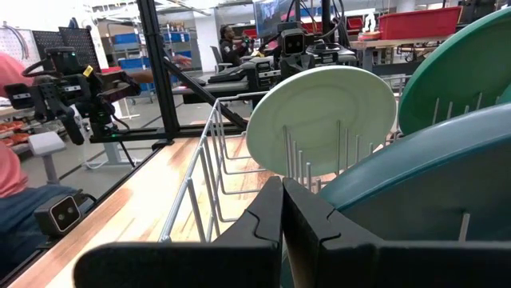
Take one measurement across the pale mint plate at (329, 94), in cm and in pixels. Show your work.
Physical span ≈ 20.8 cm
Edges: (248, 149), (391, 92)
Span in pixels = √((391 − 248)² + (149 − 92)²) = 154 px
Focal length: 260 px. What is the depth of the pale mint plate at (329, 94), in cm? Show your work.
Distance from the camera = focal length × physical span / span in pixels = 260 × 20.8 / 154 = 35.1 cm
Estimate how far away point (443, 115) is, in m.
0.477
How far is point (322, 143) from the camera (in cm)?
40.8
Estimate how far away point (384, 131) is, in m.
0.373
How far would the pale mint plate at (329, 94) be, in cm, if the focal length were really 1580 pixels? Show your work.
Distance from the camera = focal length × physical span / span in pixels = 1580 × 20.8 / 154 = 213.4 cm
